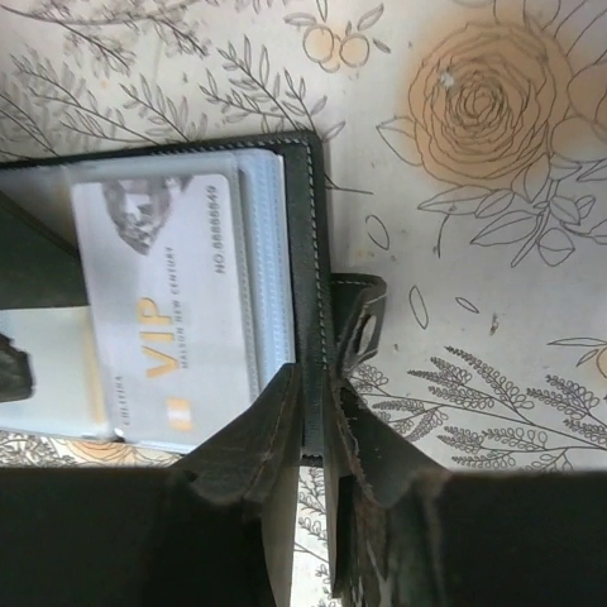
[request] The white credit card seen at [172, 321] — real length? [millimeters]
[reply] 86 mm
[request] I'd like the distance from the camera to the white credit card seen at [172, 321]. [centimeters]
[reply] 17.0 cm
